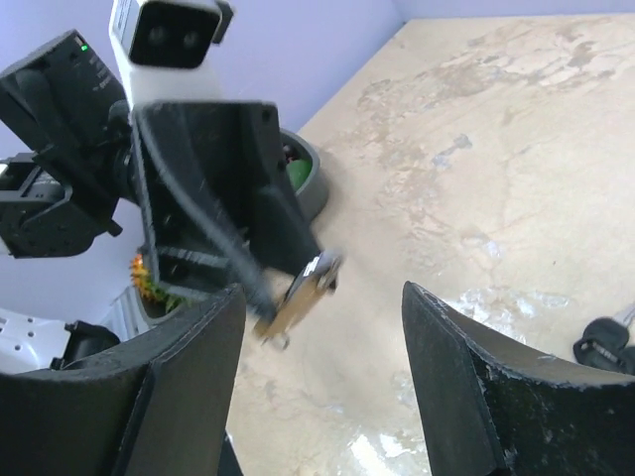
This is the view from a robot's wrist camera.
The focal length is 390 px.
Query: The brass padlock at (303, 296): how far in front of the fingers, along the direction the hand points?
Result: 2.5 cm ahead.
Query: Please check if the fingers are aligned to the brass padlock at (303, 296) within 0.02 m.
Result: no
